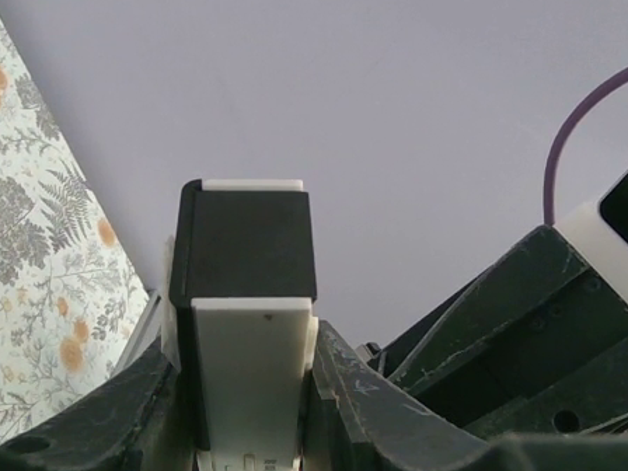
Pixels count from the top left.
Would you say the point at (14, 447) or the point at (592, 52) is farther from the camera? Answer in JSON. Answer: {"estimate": "point at (592, 52)"}
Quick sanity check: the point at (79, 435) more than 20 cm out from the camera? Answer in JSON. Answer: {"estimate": false}
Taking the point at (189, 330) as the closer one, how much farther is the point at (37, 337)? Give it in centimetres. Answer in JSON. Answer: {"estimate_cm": 49}
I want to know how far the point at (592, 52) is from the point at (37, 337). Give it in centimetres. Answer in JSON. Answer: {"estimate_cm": 71}
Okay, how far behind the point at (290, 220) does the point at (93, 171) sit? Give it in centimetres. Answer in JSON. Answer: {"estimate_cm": 72}
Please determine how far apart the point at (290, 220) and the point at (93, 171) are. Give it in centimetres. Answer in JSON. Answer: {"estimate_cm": 79}
